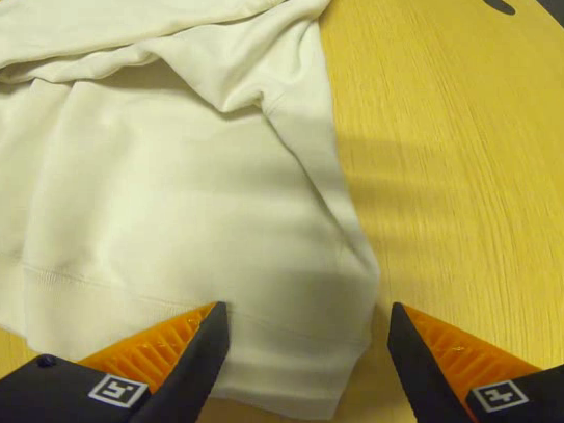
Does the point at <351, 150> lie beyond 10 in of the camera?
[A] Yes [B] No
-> B
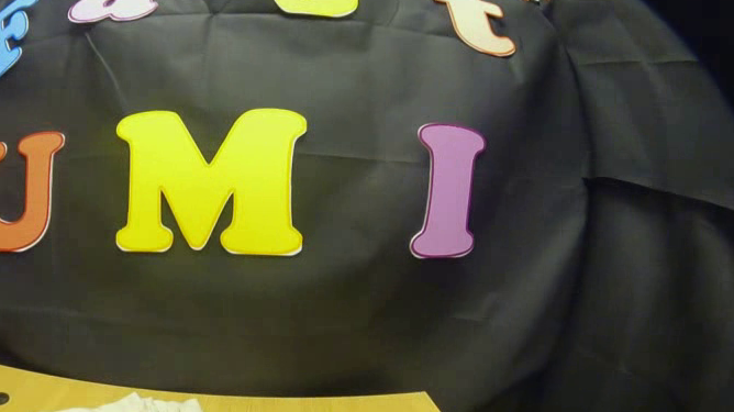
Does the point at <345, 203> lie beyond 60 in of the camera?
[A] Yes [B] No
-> B
